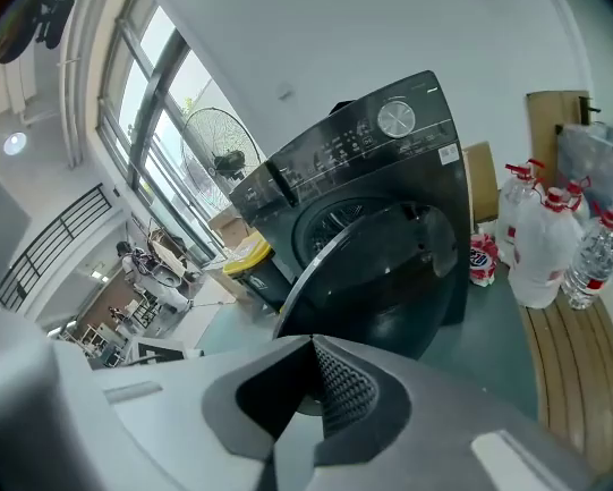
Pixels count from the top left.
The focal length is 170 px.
Find the distance between point [154, 221] and point [284, 260]. Measure in cm. 410 centimetres
Find which of point [284, 260] and point [186, 188] lies farther from the camera. point [186, 188]
how far apart point [186, 332] and point [203, 345]
Measure in cm. 72 centimetres
Work out how far point [186, 332] is from the camera's viewpoint. Measure in cm. 190 centimetres
What's the camera depth reading for point [154, 221], in cm? 306 centimetres
